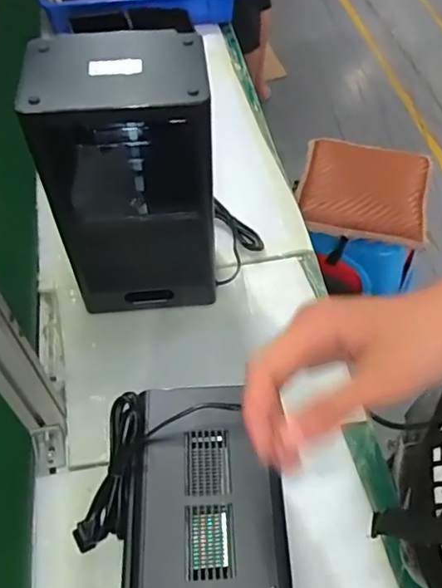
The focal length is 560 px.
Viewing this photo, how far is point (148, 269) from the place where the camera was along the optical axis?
0.768 meters

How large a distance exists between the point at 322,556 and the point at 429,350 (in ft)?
1.446

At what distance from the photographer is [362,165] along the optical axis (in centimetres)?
129.9

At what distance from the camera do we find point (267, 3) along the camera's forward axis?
7.063 ft

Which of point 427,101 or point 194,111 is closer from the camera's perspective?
point 194,111

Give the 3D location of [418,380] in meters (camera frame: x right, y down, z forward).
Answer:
(0.100, 0.044, 0.282)

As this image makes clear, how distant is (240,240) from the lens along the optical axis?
928 mm

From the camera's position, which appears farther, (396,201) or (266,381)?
(396,201)

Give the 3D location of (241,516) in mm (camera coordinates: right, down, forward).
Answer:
(18, 193, 487)

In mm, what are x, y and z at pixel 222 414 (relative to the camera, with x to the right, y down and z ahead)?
(1, 111, 520)

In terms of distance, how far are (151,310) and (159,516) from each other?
390mm

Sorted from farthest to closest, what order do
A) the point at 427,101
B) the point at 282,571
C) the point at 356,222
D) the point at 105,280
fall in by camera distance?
the point at 427,101, the point at 356,222, the point at 105,280, the point at 282,571

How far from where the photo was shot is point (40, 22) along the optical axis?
4.060 feet

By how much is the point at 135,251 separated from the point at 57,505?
1.060 ft

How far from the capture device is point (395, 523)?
0.461m

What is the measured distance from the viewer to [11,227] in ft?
3.303

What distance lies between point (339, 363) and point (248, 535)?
26.0 centimetres

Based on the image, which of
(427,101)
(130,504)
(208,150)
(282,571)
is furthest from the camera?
(427,101)

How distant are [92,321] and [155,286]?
0.114 metres

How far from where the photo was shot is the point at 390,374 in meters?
0.281

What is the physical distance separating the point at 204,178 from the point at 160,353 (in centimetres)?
27.1

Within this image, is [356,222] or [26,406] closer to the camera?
[26,406]

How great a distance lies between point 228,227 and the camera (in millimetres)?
931
